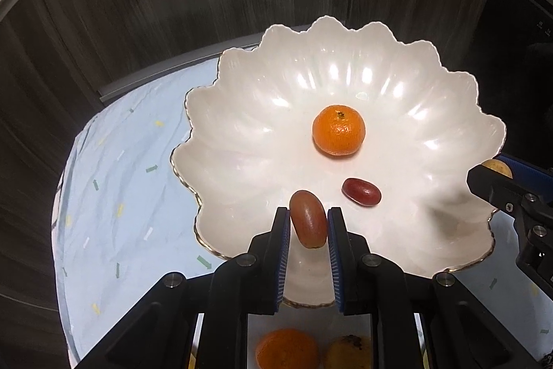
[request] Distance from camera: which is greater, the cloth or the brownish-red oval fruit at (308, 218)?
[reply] cloth
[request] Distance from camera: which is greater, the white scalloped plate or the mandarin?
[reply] white scalloped plate
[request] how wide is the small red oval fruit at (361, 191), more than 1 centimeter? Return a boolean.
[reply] True
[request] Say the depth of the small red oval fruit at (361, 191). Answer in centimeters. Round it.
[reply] 19
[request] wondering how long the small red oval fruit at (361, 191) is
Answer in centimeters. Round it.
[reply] 3
